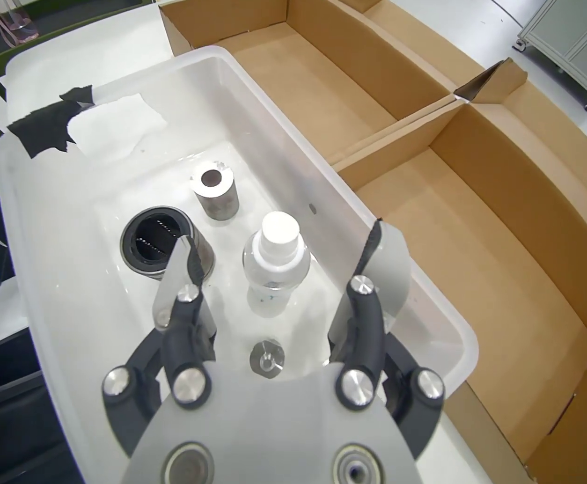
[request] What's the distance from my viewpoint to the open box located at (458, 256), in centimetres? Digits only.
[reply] 24.0
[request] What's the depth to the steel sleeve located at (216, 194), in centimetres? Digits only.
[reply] 18.7
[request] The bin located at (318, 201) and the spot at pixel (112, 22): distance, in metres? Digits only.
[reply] 0.507
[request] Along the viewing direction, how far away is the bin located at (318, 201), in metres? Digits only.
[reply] 0.172
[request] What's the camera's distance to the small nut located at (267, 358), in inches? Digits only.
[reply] 7.7
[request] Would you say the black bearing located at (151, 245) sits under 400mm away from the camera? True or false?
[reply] true
